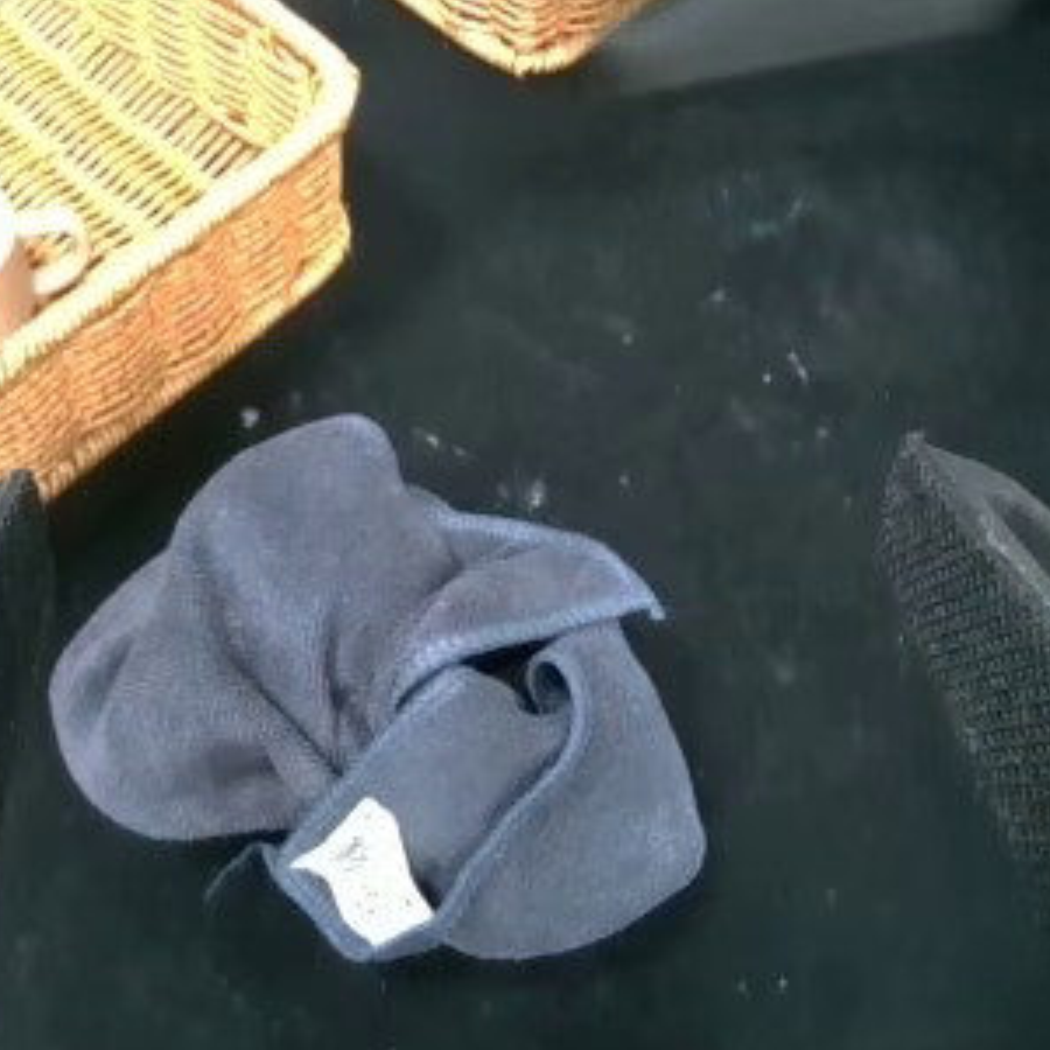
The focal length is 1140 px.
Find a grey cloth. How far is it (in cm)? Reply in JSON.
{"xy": [362, 649], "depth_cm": 25.9}
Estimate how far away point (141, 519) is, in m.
0.34
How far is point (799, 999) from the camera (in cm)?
28.1
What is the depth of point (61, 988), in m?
0.28
